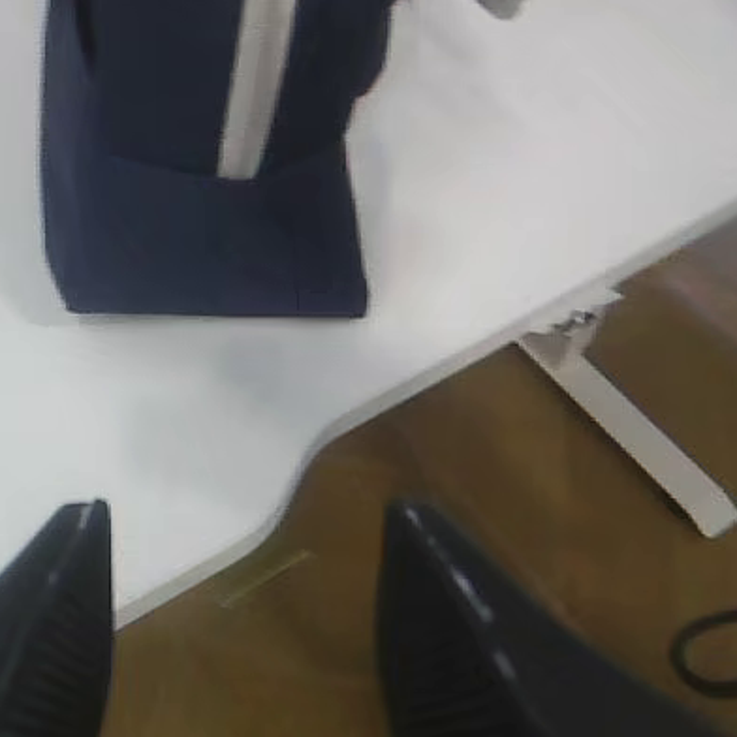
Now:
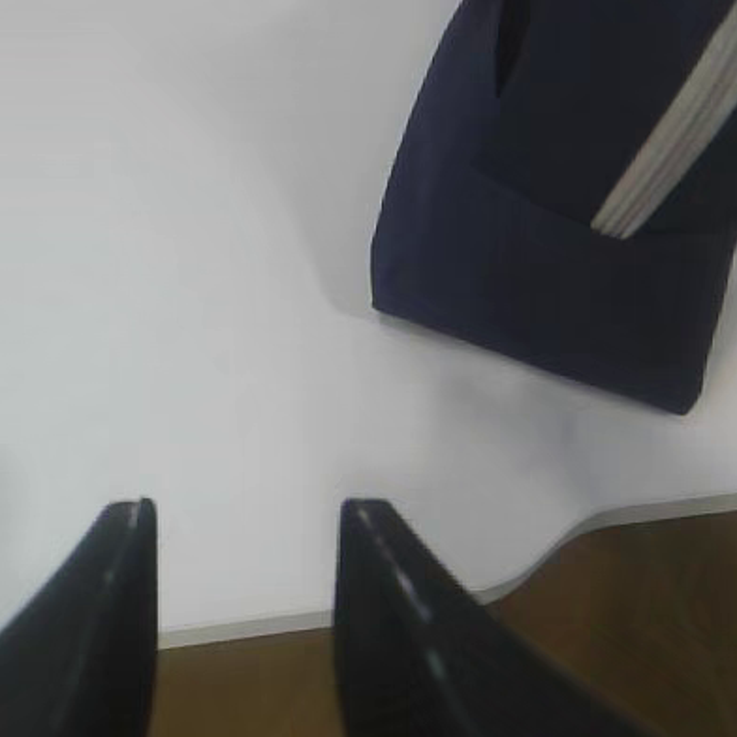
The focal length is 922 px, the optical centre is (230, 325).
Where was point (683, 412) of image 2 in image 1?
[362, 314]
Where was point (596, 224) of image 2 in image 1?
[222, 173]
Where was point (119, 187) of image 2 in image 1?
out of view
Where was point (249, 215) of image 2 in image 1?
out of view
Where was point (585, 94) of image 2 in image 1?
[166, 59]
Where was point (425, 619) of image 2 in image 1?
on the gripper
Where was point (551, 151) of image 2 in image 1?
[158, 118]
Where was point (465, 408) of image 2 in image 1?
[181, 377]
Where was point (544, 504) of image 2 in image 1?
[274, 437]
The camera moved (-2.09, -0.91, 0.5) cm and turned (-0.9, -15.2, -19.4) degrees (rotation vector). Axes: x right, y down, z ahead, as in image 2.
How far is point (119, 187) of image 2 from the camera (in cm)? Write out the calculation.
In image 1: out of view, so can't triangulate
Depth by eye ~ 46.3 cm
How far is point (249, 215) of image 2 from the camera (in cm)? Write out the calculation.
In image 1: out of view, so can't triangulate
Depth by eye ~ 44.8 cm
